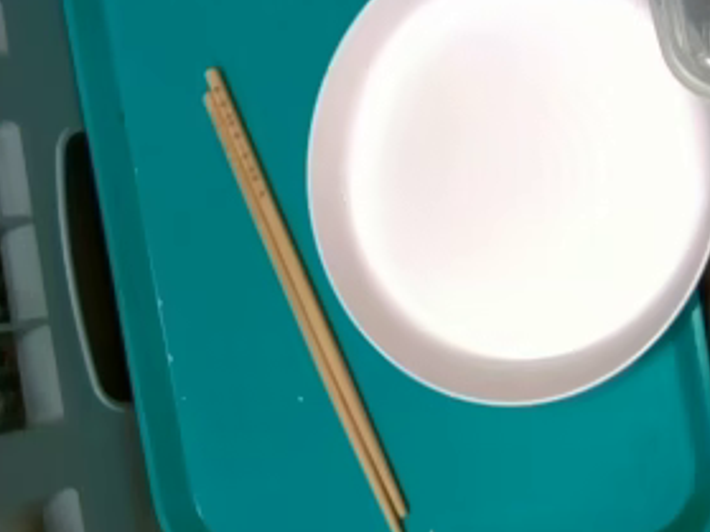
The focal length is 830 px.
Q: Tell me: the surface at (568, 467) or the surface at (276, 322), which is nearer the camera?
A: The surface at (568, 467) is nearer the lens.
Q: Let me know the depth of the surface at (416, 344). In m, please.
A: The depth is 0.367m.
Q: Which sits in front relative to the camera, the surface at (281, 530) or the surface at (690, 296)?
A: The nearer one is the surface at (690, 296).
